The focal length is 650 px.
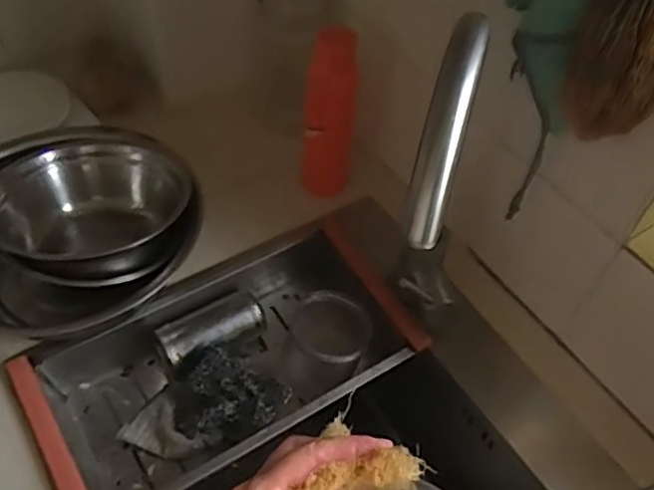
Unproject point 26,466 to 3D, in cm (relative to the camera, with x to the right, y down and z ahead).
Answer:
(-26.8, 19.8, 58.0)

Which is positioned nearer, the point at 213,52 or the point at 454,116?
the point at 454,116

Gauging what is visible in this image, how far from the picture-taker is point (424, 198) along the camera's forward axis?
36.5cm

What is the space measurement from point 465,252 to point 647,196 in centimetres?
24.9

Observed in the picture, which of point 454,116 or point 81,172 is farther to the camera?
point 81,172

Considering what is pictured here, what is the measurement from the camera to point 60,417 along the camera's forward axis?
65.9cm

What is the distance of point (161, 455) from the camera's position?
2.125 feet

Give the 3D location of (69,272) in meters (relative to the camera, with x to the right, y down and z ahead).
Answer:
(-0.244, 0.026, 0.615)

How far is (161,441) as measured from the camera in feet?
2.13

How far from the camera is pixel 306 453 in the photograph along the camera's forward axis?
1.189 ft

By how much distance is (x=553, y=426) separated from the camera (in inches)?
28.35

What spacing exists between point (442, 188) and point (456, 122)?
0.123ft

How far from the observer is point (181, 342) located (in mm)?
675

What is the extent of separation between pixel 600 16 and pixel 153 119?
64.9cm

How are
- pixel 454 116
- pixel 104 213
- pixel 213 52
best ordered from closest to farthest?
pixel 454 116
pixel 104 213
pixel 213 52

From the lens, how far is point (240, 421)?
632mm

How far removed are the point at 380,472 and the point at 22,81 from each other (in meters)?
0.71

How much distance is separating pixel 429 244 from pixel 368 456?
0.405 feet

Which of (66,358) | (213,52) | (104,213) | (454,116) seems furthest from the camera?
(213,52)

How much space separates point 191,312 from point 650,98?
0.48m

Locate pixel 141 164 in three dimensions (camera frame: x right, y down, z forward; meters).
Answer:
(-0.196, -0.085, 0.685)

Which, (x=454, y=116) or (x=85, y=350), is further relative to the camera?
(x=85, y=350)

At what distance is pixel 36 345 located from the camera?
0.67 meters
